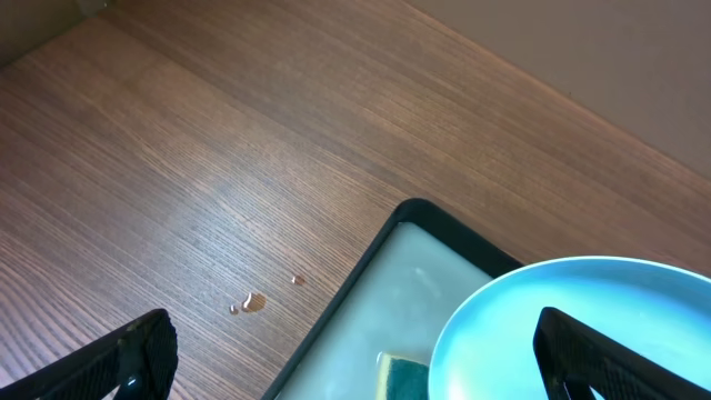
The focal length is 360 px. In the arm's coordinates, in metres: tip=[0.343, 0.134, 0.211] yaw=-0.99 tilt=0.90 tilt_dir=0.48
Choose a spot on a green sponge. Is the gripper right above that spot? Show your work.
Green sponge: pixel (403, 372)
Going straight down, the gripper lands at: (317, 356)
Error right in the picture ~ 0.064 m
Error up in the picture ~ -0.011 m
Picture right, in the arm's axes = (cos(yaw), sin(yaw)) = (cos(-0.99), sin(-0.99)) = (0.549, -0.836)
Picture up, in the arm's axes = (-sin(yaw), cos(yaw)) = (0.836, 0.549)
Move = error right * picture right + error up * picture up = 0.064 * (0.549, -0.836) + (-0.011) * (0.836, 0.549) = (0.026, -0.060) m
New position = tip + move = (0.343, 0.134) + (0.026, -0.060) = (0.369, 0.074) m
Length of the move = sqrt(0.026**2 + (-0.060)**2) = 0.065 m
Lined up (within 0.02 m)? 0.065 >= 0.02, so no
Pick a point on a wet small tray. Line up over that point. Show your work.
Wet small tray: pixel (428, 261)
Going straight down, the gripper lands at: (317, 356)
Error right in the picture ~ 0.099 m
Error up in the picture ~ 0.085 m
Picture right, in the arm's axes = (cos(yaw), sin(yaw)) = (cos(-0.99), sin(-0.99)) = (0.549, -0.836)
Picture up, in the arm's axes = (-sin(yaw), cos(yaw)) = (0.836, 0.549)
Move = error right * picture right + error up * picture up = 0.099 * (0.549, -0.836) + 0.085 * (0.836, 0.549) = (0.125, -0.036) m
New position = tip + move = (0.343, 0.134) + (0.125, -0.036) = (0.468, 0.098) m
Length of the move = sqrt(0.125**2 + (-0.036)**2) = 0.130 m
Lined up before the move (within 0.02 m)? 0.130 >= 0.02, so no
